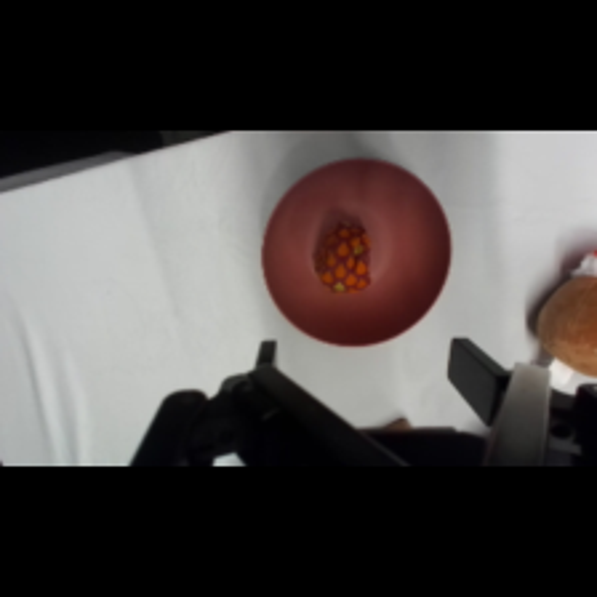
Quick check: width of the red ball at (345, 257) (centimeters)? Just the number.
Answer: 4.8
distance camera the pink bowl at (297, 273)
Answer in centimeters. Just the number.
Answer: 34.7
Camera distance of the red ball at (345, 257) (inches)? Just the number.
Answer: 11.8
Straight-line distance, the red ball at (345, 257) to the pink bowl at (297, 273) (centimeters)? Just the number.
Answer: 6.6
